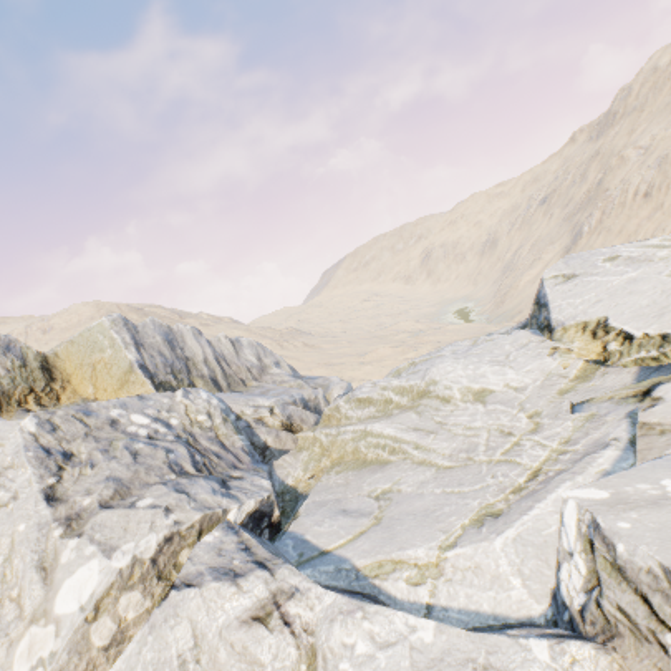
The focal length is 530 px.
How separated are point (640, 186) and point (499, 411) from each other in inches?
2777

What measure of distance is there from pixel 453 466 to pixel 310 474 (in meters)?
5.24

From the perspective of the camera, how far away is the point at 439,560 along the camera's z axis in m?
7.75

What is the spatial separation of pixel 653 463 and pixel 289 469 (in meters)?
10.6

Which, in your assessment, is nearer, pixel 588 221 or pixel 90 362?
pixel 90 362

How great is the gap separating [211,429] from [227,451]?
2.98 feet

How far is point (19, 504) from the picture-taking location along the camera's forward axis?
843 cm

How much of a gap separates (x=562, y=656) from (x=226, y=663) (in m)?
3.34

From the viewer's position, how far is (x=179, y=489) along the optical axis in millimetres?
9283

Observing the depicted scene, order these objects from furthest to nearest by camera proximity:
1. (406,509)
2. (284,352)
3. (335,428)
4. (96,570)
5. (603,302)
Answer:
(284,352) → (335,428) → (603,302) → (406,509) → (96,570)

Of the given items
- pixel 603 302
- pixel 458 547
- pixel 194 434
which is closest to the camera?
pixel 458 547

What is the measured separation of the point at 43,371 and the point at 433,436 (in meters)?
14.7

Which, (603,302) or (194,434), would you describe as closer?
(603,302)

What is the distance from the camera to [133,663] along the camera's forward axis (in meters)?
5.95

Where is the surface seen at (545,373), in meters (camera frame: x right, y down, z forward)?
(4.53, 0.85, 11.86)

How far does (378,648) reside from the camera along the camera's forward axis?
16.9 ft

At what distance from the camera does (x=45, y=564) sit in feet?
24.1

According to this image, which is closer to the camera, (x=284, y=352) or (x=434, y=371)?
(x=434, y=371)

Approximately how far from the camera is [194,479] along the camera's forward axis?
10.3m

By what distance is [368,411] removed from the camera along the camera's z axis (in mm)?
15235

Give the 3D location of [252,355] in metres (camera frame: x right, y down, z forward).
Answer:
(-4.55, 1.13, 28.33)

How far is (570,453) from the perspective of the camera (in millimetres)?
9006

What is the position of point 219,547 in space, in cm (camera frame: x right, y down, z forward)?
(-157, 284, 697)
